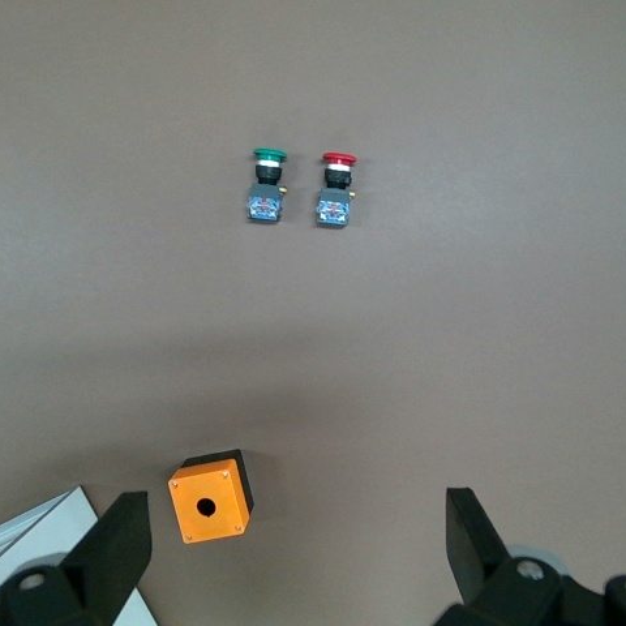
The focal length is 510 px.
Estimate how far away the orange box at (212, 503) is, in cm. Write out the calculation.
Physical size ≈ 9.6 cm
Edge pixels: (202, 457), (221, 538)
Size in pixels = √((221 - 202)² + (538 - 457)²) = 83 px
Depth = focal length · physical size / size in pixels = 510 · 9.6 / 83 = 59.0 cm
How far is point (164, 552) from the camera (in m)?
0.647
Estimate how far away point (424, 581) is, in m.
0.640
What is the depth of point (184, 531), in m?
0.576
